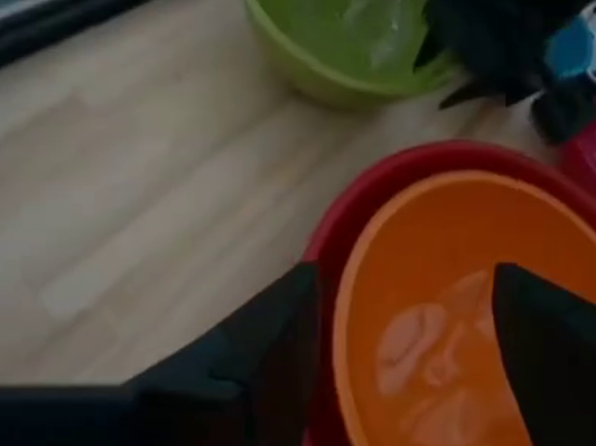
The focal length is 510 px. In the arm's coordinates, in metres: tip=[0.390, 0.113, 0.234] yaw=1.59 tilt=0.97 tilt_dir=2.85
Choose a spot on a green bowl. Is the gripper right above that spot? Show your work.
Green bowl: pixel (335, 17)
Going straight down, the gripper lands at: (229, 428)
Gap right in the image ≈ 0.033 m
Gap up in the image ≈ 0.314 m
Image right, in the arm's axes = (cos(yaw), sin(yaw)) = (cos(1.59), sin(1.59)) = (-0.019, 1.000)
Image up, in the arm's axes = (-sin(yaw), cos(yaw)) = (-1.000, -0.019)
Move = gap right × image right + gap up × image up = 0.033 × (-0.019, 1.000) + 0.314 × (-1.000, -0.019) = (-0.315, 0.027) m
Goal = tip + move = (0.390, 0.113) + (-0.315, 0.027) = (0.075, 0.140) m
Distance to move = √((-0.315)² + 0.027²) = 0.316 m
Lined up (within 0.02 m)? 0.316 ≥ 0.02, so no
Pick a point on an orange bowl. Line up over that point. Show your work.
Orange bowl: pixel (425, 400)
Going straight down, the gripper lands at: (229, 428)
Gap right in the image ≈ 0.107 m
Gap up in the image ≈ 0.016 m
Image right, in the arm's axes = (cos(yaw), sin(yaw)) = (cos(1.59), sin(1.59)) = (-0.019, 1.000)
Image up, in the arm's axes = (-sin(yaw), cos(yaw)) = (-1.000, -0.019)
Move = gap right × image right + gap up × image up = 0.107 × (-0.019, 1.000) + 0.016 × (-1.000, -0.019) = (-0.018, 0.107) m
Goal = tip + move = (0.390, 0.113) + (-0.018, 0.107) = (0.372, 0.220) m
Distance to move = √((-0.018)² + 0.107²) = 0.109 m
Lined up already (within 0.02 m)? 0.109 ≥ 0.02, so no
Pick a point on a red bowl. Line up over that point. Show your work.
Red bowl: pixel (433, 159)
Going straight down, the gripper lands at: (229, 428)
Gap right in the image ≈ 0.082 m
Gap up in the image ≈ 0.141 m
Image right, in the arm's axes = (cos(yaw), sin(yaw)) = (cos(1.59), sin(1.59)) = (-0.019, 1.000)
Image up, in the arm's axes = (-sin(yaw), cos(yaw)) = (-1.000, -0.019)
Move = gap right × image right + gap up × image up = 0.082 × (-0.019, 1.000) + 0.141 × (-1.000, -0.019) = (-0.143, 0.079) m
Goal = tip + move = (0.390, 0.113) + (-0.143, 0.079) = (0.247, 0.192) m
Distance to move = √((-0.143)² + 0.079²) = 0.163 m
Lined up already (within 0.02 m)? 0.163 ≥ 0.02, so no
